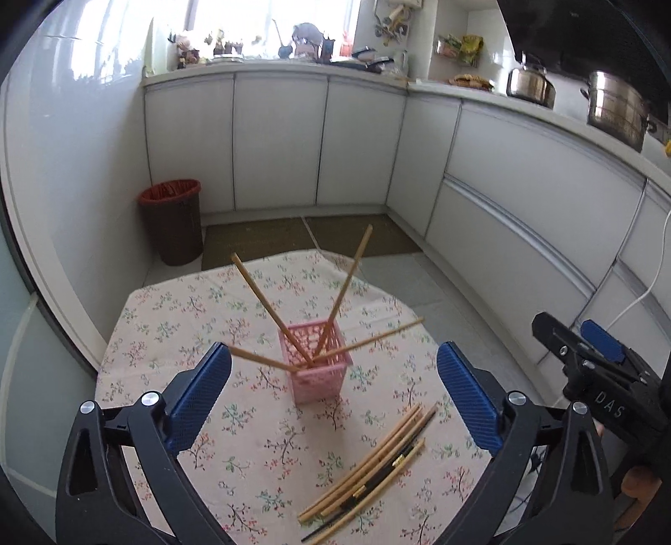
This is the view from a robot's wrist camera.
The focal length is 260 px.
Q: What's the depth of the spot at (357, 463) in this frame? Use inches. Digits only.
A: 10.6
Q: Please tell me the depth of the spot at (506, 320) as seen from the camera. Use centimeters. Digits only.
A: 72.5
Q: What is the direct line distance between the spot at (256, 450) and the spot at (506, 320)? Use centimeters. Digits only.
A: 82.0
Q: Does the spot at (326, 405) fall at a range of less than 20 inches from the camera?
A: yes
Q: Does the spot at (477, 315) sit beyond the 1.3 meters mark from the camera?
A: no
